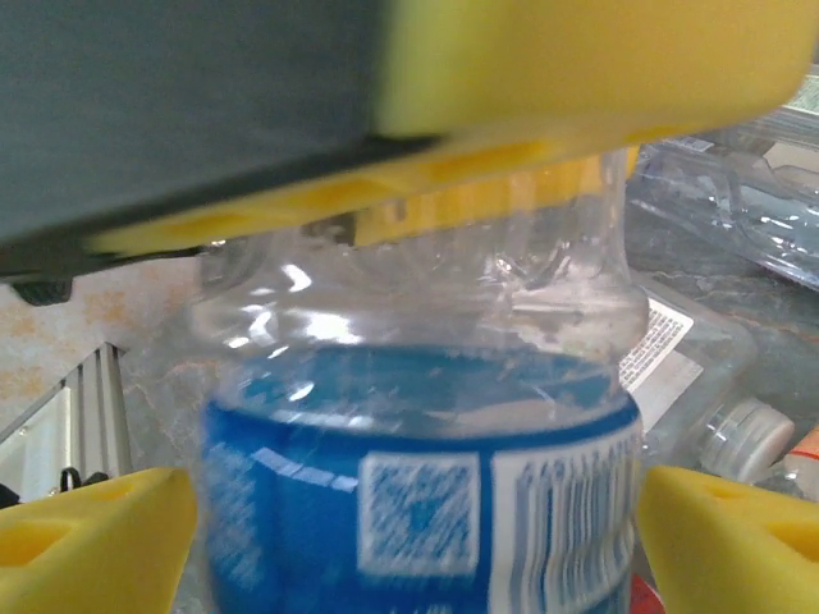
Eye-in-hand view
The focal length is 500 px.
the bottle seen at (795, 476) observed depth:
20.1 centimetres
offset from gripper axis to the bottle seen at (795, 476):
right by 15.4 centimetres and down by 7.9 centimetres
